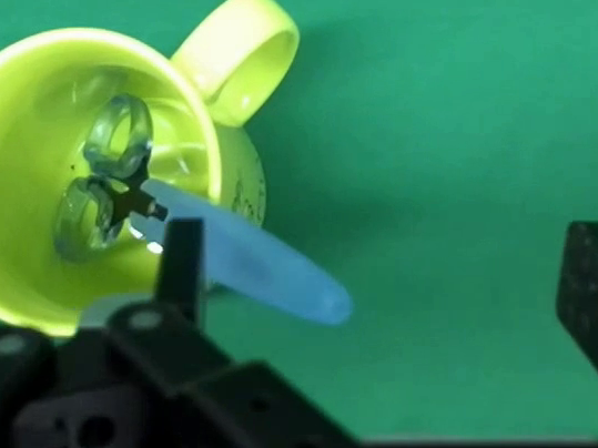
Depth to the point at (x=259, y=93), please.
roughly 297 millimetres

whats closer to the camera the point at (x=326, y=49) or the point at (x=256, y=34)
the point at (x=256, y=34)

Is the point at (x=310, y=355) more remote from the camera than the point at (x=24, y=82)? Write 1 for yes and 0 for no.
1

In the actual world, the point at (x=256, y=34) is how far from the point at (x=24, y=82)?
roughly 70 millimetres

